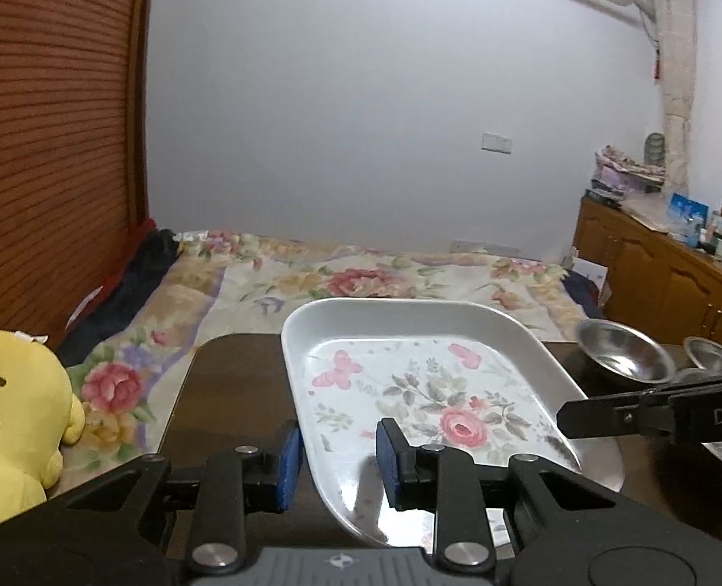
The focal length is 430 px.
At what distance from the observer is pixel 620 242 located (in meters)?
1.772

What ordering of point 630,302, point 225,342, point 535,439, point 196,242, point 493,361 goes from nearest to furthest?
point 535,439, point 493,361, point 225,342, point 196,242, point 630,302

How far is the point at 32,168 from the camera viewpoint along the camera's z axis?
1.935 ft

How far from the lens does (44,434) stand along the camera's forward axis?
41.9 centimetres

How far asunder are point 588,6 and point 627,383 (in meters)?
2.331

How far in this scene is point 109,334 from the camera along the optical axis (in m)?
0.724

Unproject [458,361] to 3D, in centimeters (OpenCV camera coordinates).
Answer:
(4.8, 3.4, 20.6)

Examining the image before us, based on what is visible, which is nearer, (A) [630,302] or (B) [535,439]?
(B) [535,439]

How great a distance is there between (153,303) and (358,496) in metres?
0.894

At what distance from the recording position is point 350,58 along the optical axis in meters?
1.788

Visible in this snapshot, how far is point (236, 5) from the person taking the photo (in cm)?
162.5

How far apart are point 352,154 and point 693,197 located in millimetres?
1748

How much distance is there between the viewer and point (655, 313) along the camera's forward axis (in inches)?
58.95

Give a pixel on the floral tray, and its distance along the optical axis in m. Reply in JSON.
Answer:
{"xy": [430, 392], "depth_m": 0.188}

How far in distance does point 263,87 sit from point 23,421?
1.819 m

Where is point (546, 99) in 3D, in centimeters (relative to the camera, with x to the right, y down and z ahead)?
(96.1, -101.9, 189.7)

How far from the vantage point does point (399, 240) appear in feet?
7.128

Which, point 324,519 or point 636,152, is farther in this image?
point 636,152
